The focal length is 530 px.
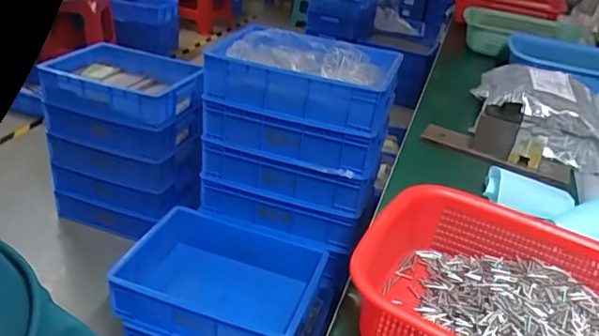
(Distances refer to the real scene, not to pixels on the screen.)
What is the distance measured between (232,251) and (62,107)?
2.193 ft

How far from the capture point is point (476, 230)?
53.7cm

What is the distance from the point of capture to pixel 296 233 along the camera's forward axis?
1.270 metres

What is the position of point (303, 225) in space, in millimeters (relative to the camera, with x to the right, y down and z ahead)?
(10, 137, 1259)

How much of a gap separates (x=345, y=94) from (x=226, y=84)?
0.853 feet

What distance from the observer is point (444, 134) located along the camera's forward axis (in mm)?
813

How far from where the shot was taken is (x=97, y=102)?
147.0cm

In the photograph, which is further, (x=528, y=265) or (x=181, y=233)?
(x=181, y=233)

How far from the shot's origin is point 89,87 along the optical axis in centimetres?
144.8

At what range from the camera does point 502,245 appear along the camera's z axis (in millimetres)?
530

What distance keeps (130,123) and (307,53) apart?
0.539 m

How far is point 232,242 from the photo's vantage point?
4.322ft

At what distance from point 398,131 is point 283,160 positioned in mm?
1153

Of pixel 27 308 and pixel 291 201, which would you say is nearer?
pixel 27 308

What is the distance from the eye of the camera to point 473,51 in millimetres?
1358

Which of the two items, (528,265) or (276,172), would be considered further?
(276,172)

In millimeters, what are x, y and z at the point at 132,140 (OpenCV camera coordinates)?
(-472, -78, 1507)

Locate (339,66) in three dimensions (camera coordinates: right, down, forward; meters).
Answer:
(0.090, -0.230, 1.203)

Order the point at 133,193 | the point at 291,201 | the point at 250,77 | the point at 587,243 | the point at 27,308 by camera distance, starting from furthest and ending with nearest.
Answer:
the point at 133,193 > the point at 291,201 > the point at 250,77 > the point at 587,243 > the point at 27,308

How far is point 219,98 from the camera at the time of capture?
1.180 meters

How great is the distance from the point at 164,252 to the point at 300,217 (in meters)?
0.361

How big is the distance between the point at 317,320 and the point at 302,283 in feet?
0.305

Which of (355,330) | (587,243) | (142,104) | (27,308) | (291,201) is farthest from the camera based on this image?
(142,104)
